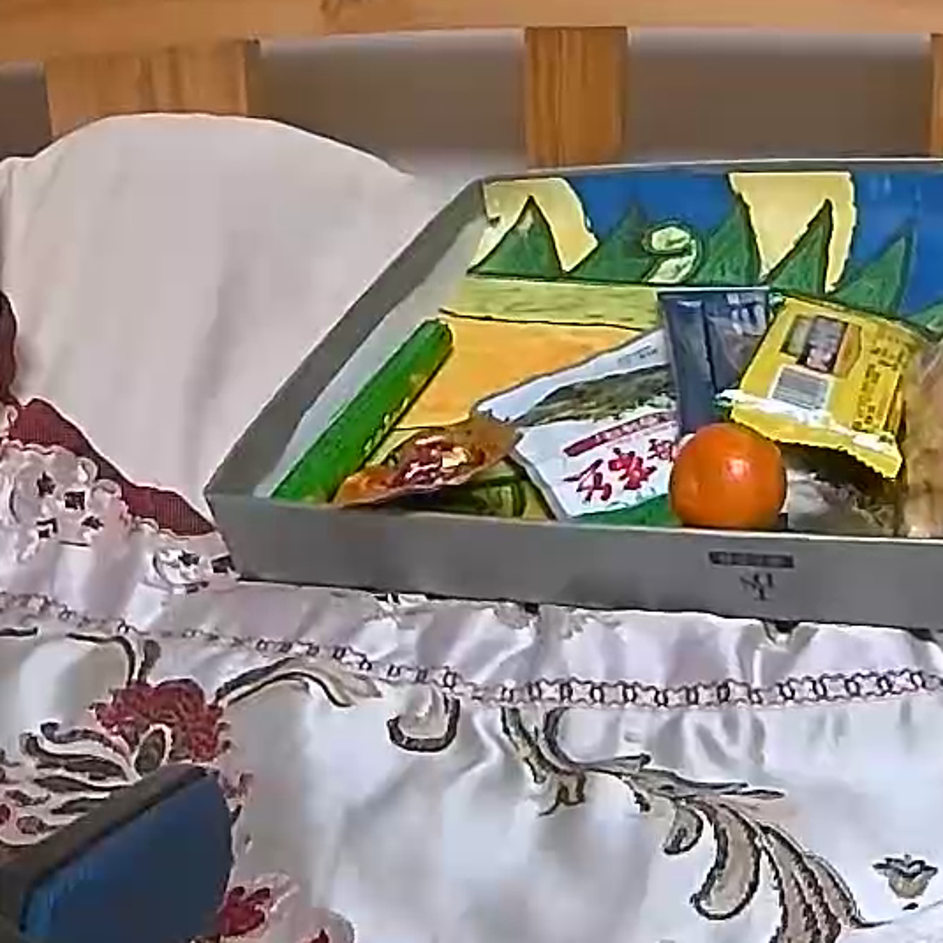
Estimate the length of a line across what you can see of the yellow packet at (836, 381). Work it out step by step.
Real span: about 4.9 cm
Endpoints: (752, 352), (902, 404)
Apparent span = sqrt((902 - 752)^2 + (404 - 352)^2) = 159 px
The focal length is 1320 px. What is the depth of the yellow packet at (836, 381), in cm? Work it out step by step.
Distance = focal length * real span / apparent span = 1320 * 4.9 / 159 = 40.7 cm
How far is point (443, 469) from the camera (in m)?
0.407
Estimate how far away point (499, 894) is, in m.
0.275
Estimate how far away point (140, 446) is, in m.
0.472
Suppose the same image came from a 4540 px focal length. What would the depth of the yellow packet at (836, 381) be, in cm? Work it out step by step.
Distance = focal length * real span / apparent span = 4540 * 4.9 / 159 = 139.9 cm
